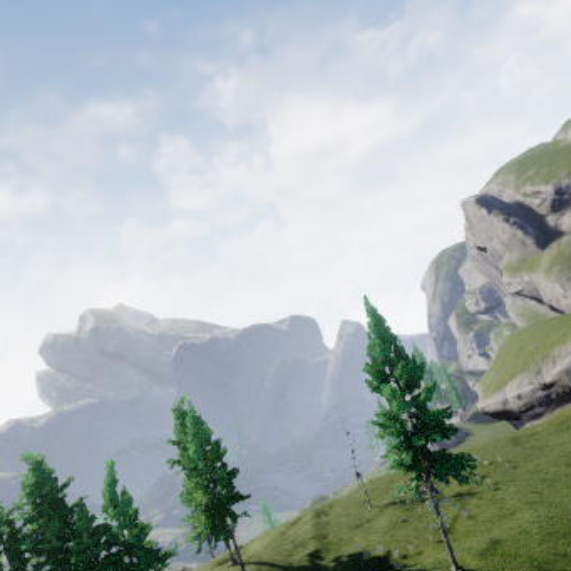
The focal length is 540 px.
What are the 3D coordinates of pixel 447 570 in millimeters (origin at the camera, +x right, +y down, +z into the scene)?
(8869, 15523, 31319)

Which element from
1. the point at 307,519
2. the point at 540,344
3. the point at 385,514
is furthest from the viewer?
the point at 540,344

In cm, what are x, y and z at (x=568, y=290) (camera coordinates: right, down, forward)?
(3439, 28, 6715)

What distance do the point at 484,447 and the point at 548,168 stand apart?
46609 millimetres

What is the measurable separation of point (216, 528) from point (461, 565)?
57.6 feet

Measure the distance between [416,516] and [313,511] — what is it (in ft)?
39.2

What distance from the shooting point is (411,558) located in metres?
36.7

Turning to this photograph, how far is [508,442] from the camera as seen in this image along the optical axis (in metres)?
50.0

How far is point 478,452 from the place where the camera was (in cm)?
5003

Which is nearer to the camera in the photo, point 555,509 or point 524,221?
point 555,509

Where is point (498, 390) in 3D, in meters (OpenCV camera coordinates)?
(23.31, 11.32, 61.27)

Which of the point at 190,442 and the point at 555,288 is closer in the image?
the point at 190,442

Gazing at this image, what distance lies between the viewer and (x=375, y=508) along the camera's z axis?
46949 mm

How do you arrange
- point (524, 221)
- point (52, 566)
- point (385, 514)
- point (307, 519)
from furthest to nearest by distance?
point (524, 221)
point (307, 519)
point (385, 514)
point (52, 566)

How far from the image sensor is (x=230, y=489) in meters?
43.1

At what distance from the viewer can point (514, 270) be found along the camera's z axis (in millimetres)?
79991

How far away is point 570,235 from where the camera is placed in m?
72.3

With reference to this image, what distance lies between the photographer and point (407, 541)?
39.0 m

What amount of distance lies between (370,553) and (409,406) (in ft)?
48.0

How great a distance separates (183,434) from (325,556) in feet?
47.9

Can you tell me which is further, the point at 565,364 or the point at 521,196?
the point at 521,196

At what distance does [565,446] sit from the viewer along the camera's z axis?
44.8 m

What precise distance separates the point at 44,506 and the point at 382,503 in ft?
88.5
